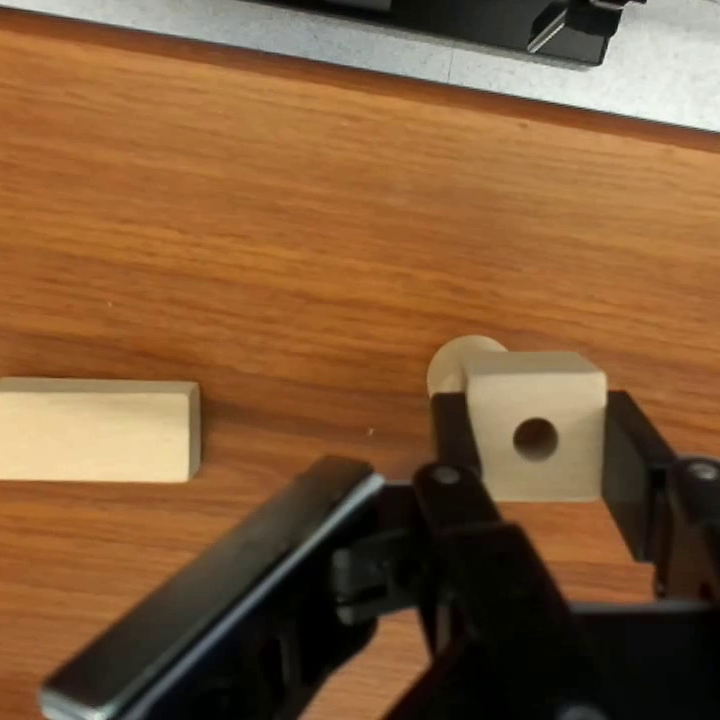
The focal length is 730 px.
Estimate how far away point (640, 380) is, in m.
0.24
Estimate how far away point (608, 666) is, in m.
0.09
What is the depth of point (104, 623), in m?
0.25
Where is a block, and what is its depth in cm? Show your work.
Location: (103, 431)
Edges: (90, 480), (91, 379)
Size in pixels = √((91 − 90)² + (480 − 379)²) = 101 px
True size ≈ 3.1 cm
Depth = focal length × true size ÷ size in pixels = 730 × 3.1 ÷ 101 = 22.4 cm
